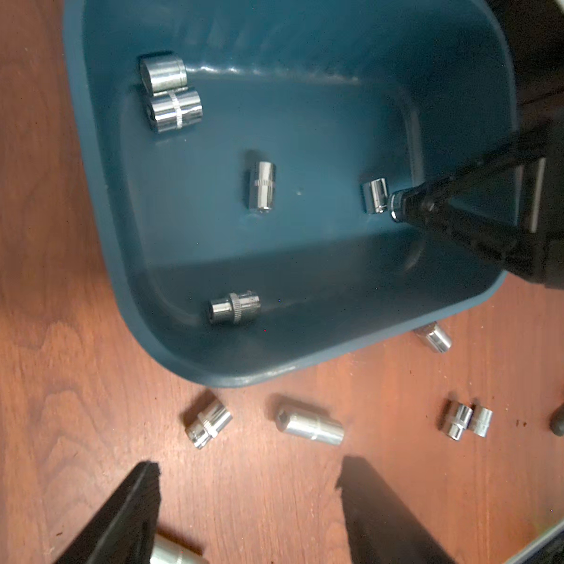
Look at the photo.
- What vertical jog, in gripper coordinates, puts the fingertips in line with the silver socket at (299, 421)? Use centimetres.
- 7.7 centimetres down
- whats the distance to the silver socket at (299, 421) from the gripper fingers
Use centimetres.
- 11.7 centimetres
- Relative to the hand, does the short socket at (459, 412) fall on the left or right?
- Right
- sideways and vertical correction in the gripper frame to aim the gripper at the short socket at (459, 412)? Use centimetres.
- 18.0 centimetres right, 13.0 centimetres down
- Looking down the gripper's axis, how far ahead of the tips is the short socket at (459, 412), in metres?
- 0.139 metres
